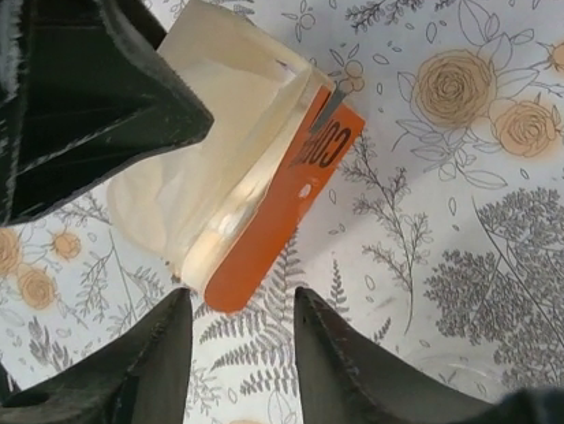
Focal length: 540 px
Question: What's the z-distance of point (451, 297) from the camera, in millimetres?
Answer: I'd say 288 mm.

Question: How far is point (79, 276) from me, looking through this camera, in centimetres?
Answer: 33.9 cm, roughly.

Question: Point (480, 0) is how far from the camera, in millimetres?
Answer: Close to 276 mm.

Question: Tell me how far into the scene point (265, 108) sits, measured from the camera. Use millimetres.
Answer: 179 mm or so.

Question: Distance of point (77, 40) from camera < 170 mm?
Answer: Yes.

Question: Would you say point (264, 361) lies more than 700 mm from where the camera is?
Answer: No.

